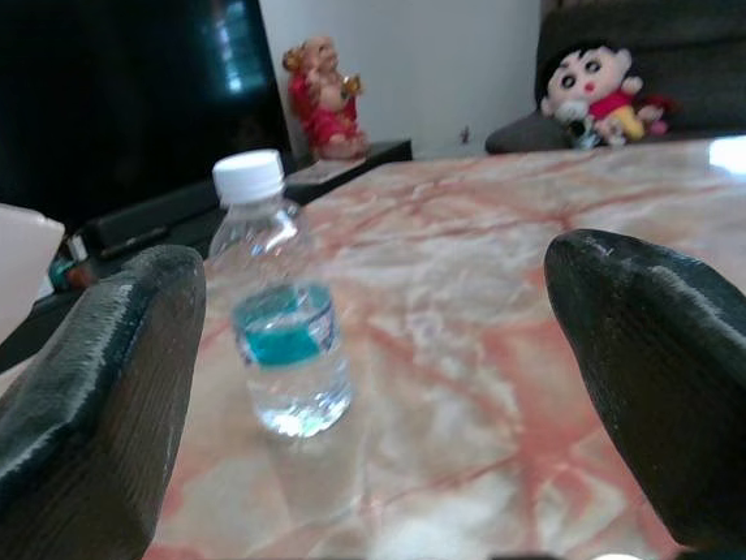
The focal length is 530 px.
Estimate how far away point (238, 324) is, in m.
0.25
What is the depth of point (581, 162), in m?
0.65
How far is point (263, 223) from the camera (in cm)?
23.6
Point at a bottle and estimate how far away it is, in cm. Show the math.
Location: (264, 267)
Opposite edges: (223, 160), (320, 430)
Size in the image = √((320 - 223)² + (430 - 160)²) = 287 px
Physical size ≈ 13.9 cm
Distance = focal length × physical size / size in the image = 530 × 13.9 / 287 = 25.7 cm
